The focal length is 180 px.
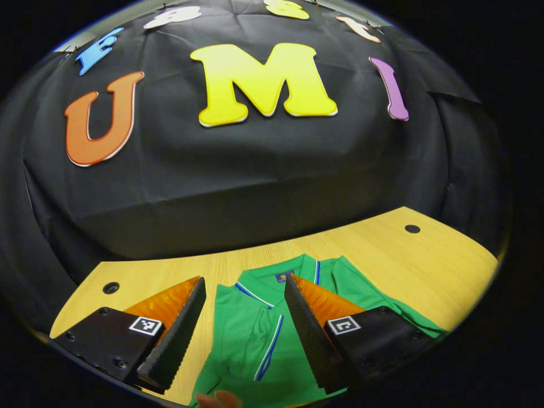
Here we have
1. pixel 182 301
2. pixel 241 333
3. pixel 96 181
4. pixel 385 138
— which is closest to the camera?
pixel 182 301

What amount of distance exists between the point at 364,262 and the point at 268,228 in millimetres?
252

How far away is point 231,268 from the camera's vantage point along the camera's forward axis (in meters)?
0.371

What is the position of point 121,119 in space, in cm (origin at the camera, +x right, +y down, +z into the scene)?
(-37.0, -25.1, 29.0)

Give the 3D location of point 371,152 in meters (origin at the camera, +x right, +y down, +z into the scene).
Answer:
(0.278, -0.157, 0.428)

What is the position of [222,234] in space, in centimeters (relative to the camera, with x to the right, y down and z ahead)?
(-12.3, 8.9, 43.6)

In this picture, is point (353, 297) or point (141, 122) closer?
point (353, 297)

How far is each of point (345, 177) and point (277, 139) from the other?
0.210 meters

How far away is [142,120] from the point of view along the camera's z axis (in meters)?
0.306

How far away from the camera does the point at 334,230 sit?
1.626ft

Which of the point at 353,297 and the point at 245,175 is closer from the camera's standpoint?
the point at 353,297

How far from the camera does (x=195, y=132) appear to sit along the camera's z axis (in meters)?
0.341

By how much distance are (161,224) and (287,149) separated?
14.42 inches

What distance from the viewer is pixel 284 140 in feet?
1.255

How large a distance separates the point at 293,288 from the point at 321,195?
358mm

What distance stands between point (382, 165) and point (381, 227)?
0.203 meters

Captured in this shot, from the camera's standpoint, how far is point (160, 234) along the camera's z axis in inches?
15.64

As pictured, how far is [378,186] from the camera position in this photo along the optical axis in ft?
1.581

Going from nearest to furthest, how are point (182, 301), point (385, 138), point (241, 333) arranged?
point (182, 301) < point (241, 333) < point (385, 138)

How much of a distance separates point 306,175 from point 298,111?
0.577 feet

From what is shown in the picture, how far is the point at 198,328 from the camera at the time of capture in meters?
0.205

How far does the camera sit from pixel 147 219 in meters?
0.373

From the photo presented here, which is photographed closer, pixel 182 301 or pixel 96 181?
pixel 182 301
